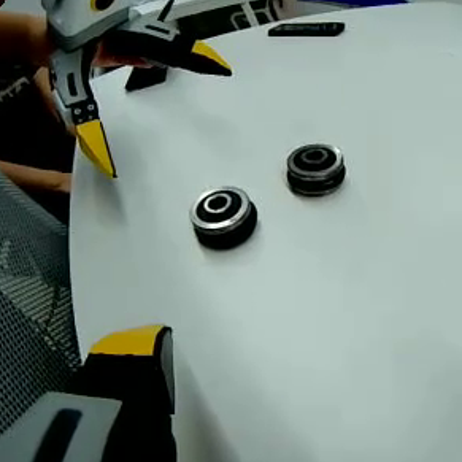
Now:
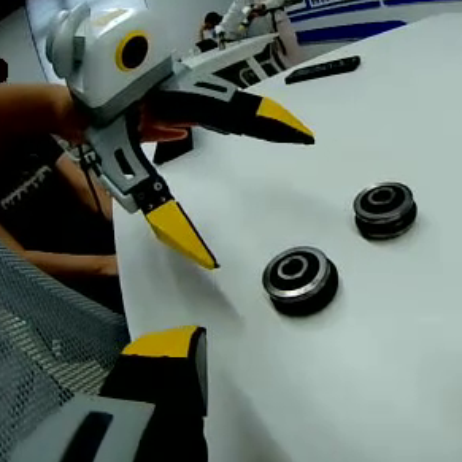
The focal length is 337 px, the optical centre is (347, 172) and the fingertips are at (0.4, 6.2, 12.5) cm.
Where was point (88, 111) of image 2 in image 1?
[61, 39]
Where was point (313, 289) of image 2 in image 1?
[230, 225]
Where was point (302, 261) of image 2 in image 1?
[227, 199]
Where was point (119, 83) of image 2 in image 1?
[89, 20]
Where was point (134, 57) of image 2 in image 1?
[104, 2]
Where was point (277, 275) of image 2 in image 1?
[202, 208]
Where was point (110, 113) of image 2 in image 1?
[75, 43]
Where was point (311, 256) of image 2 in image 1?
[236, 196]
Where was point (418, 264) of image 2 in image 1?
[338, 224]
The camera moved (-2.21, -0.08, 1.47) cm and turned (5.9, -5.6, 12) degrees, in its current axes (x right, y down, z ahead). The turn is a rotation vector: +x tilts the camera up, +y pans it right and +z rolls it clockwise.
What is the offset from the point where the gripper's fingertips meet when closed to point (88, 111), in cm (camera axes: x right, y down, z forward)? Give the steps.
Match in image 1: (61, 39)
Lens distortion: too large to triangulate
Depth by eye: about 17.5 cm
Right of the camera: about -17.5 cm
Down from the camera: about -4.1 cm
Offset = (right, down, depth) - fingertips = (-17.5, -4.1, 17.5) - (0.4, 6.2, 12.5) = (-17.9, -10.3, 5.0) cm
Between the fingers? no
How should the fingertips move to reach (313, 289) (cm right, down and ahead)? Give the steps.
Match in image 1: (230, 225)
Lens distortion: too large to triangulate
Depth by eye: about 17.5 cm
Right of the camera: about -1.9 cm
Down from the camera: about 6.3 cm
Offset = (right, down, depth) - fingertips = (-1.9, 6.3, 17.5) - (0.4, 6.2, 12.5) = (-2.3, 0.1, 5.0) cm
Between the fingers? no
